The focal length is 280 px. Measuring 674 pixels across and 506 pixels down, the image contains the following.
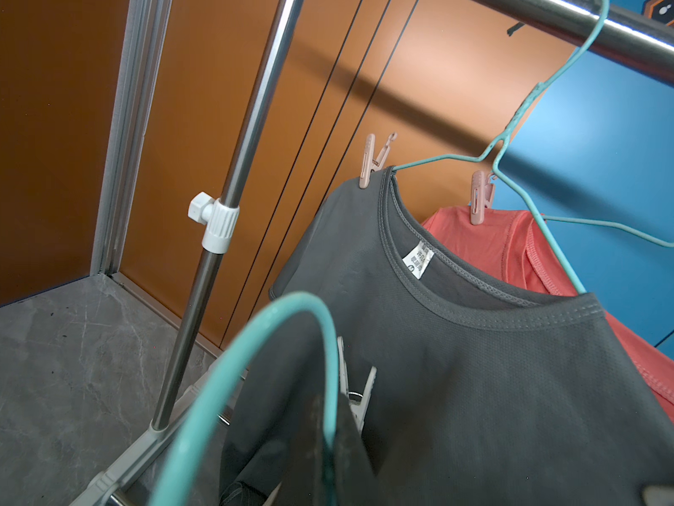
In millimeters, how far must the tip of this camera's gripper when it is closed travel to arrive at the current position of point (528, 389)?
127

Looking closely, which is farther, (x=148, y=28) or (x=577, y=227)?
(x=148, y=28)

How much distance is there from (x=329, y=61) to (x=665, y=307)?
1.911 feet

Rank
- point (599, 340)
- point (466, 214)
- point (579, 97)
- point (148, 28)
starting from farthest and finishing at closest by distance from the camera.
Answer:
point (148, 28)
point (579, 97)
point (466, 214)
point (599, 340)

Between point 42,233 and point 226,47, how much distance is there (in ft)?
1.557

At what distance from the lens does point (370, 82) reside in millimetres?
425

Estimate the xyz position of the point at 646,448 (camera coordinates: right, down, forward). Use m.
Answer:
(0.129, 0.076, 0.123)

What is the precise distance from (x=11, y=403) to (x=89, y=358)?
0.104 metres

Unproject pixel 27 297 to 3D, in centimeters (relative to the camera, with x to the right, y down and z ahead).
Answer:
(-62.6, 8.3, 55.3)

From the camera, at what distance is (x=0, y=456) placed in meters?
0.356

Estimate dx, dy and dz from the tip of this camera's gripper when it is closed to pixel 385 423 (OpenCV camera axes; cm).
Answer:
(4.4, 9.1, 15.5)

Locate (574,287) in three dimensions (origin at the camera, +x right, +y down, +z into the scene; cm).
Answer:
(19.8, 2.7, 24.2)

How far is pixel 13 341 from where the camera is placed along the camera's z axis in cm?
45.8

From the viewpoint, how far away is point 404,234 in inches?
10.72

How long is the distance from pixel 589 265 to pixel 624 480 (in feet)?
1.253

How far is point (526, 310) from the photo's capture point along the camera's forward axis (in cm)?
16.7

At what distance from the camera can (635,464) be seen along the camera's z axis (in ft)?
0.408

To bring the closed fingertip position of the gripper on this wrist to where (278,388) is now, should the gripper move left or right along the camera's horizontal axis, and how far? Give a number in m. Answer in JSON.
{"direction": "left", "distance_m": 0.079}

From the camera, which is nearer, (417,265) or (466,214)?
(417,265)

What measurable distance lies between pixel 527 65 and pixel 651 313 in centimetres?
36.6

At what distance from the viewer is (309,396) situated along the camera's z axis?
0.381 meters

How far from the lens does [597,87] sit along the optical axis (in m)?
0.360

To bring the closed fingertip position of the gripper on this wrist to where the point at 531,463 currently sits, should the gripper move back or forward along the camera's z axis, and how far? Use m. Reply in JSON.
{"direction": "forward", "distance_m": 0.056}

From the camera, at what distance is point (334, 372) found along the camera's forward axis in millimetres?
86

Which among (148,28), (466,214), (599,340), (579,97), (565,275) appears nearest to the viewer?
(599,340)

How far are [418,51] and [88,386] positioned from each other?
714 millimetres

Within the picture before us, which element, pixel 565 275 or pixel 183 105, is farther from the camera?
pixel 183 105
